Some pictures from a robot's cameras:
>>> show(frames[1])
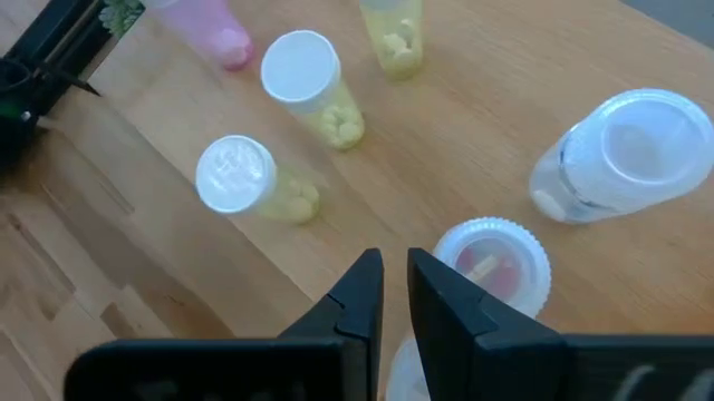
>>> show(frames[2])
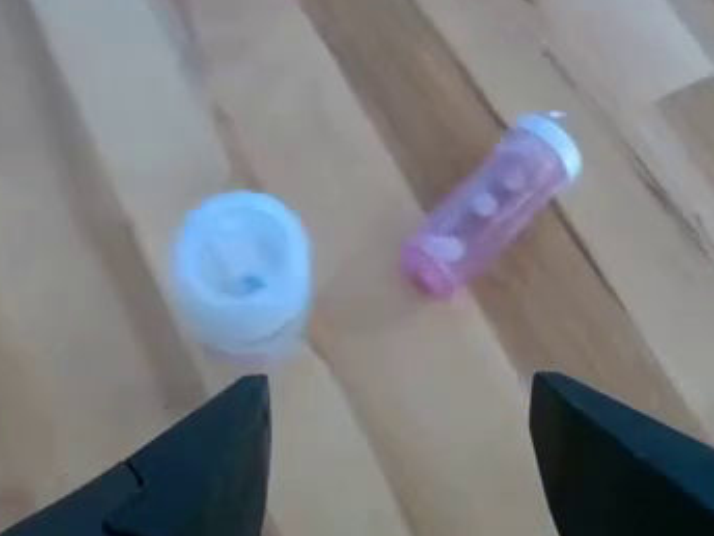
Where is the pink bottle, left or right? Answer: right
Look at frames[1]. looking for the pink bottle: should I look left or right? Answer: left
